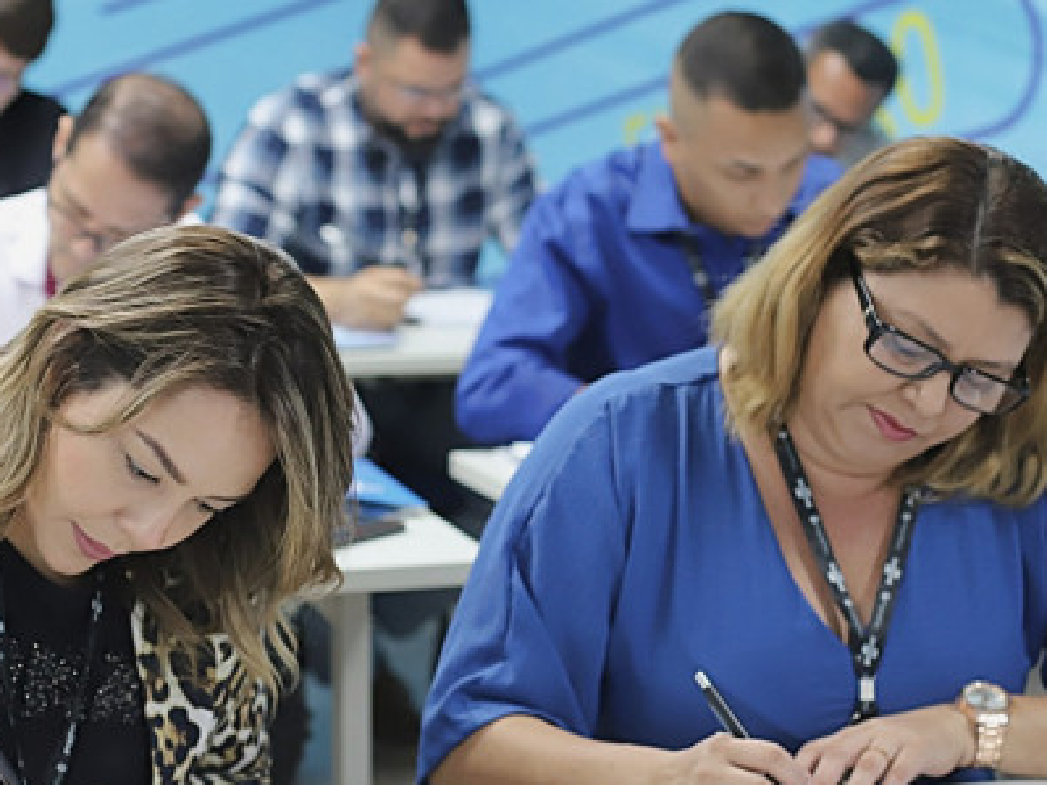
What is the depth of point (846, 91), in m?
5.379
